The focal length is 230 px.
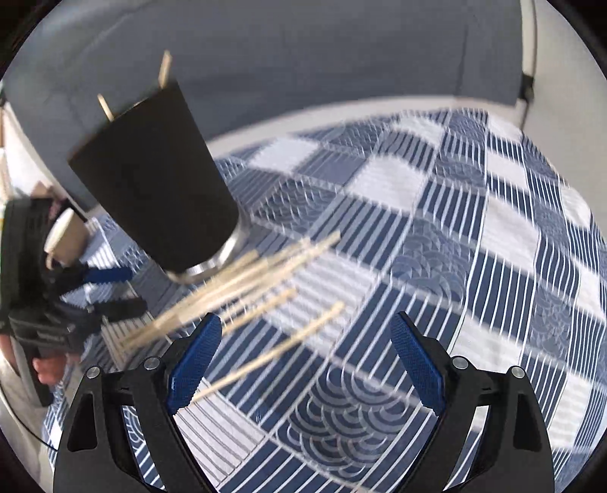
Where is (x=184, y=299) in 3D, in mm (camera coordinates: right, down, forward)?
(-111, 44, 198)

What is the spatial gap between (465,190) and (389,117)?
188 millimetres

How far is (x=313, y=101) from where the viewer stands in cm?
34.6

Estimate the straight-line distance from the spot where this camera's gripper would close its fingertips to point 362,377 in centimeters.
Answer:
6.3

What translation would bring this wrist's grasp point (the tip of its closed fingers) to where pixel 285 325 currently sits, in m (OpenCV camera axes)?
(-0.014, 0.019, 0.041)

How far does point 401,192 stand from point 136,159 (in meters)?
0.236

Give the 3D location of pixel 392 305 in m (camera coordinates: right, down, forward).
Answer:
(0.067, 0.039, 0.163)

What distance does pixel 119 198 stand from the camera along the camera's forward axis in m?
0.122

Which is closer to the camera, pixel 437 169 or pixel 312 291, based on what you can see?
pixel 312 291

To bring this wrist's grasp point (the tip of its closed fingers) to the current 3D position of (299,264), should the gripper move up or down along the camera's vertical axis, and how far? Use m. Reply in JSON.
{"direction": "up", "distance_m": 0.026}

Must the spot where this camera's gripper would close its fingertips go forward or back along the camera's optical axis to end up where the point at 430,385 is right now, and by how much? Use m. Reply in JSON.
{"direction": "back", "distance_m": 0.065}

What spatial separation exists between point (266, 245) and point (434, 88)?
17.91 inches

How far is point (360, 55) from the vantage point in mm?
278

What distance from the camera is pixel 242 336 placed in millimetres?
170

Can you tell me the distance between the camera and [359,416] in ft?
0.403

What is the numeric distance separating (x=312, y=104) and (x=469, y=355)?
0.416 meters

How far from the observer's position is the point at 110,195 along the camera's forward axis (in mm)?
119

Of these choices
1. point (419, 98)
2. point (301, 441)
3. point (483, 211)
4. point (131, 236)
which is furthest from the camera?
point (419, 98)

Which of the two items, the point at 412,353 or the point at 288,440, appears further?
the point at 288,440

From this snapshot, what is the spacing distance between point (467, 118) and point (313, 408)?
0.466m

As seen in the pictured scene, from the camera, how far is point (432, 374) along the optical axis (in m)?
0.064

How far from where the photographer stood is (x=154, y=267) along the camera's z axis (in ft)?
0.755

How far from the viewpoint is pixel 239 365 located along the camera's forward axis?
158mm

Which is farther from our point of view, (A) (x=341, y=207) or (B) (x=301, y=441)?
(A) (x=341, y=207)

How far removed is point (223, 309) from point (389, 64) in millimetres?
451

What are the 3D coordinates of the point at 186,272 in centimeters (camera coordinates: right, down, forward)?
(-11.0, 1.9, 20.2)

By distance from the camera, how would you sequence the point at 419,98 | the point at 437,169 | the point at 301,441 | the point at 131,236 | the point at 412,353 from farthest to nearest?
the point at 419,98, the point at 437,169, the point at 131,236, the point at 301,441, the point at 412,353
